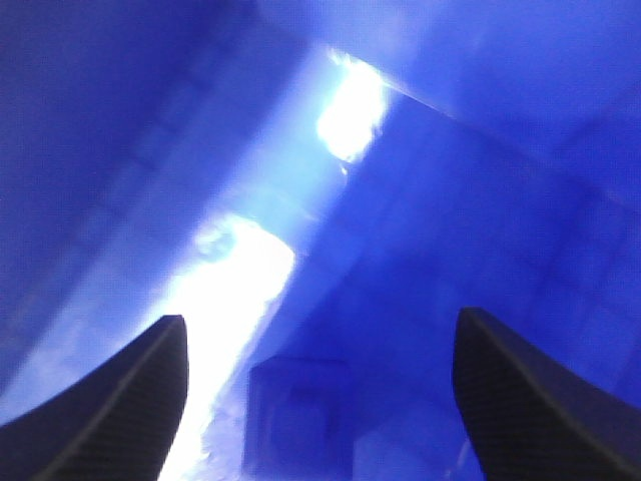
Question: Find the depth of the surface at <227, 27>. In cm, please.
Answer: 31.6

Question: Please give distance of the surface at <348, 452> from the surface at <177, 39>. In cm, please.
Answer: 23.1

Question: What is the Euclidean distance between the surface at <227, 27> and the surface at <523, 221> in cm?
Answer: 22.1

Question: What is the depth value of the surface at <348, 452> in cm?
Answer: 22.5

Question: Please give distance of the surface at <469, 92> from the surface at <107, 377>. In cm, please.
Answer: 24.7

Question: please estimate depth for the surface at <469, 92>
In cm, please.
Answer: 27.8

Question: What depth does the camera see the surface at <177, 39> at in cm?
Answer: 27.7

